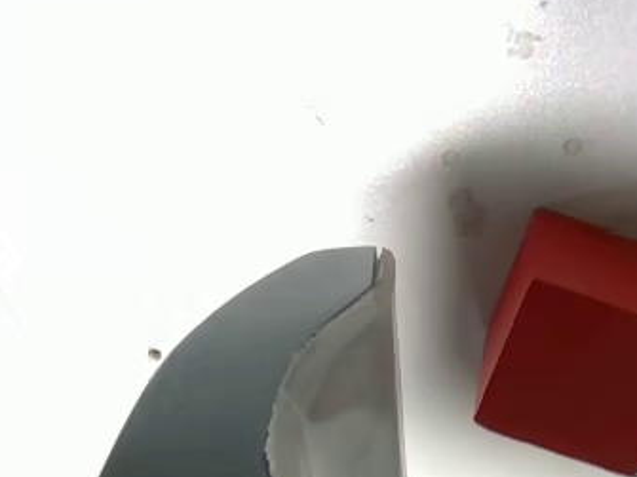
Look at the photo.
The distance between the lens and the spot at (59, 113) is 20.3 cm.
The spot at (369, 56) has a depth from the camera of 17.5 cm.
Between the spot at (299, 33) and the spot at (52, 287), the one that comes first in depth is the spot at (299, 33).
